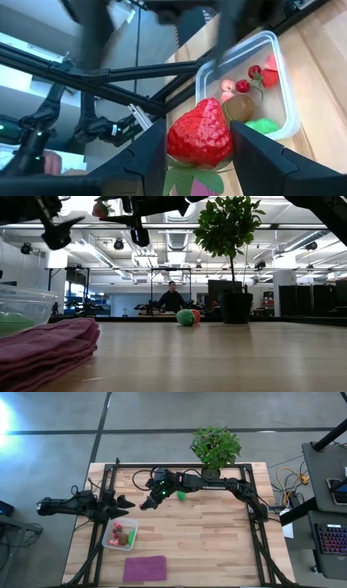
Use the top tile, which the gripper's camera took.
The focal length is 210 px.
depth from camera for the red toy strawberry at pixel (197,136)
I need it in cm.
9.1 cm
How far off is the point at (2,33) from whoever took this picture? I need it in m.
3.549 m
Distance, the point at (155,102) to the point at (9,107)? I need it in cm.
356.9 cm
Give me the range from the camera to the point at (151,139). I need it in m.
0.082 m
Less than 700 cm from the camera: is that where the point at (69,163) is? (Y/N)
Y
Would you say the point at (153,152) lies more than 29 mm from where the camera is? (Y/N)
Y
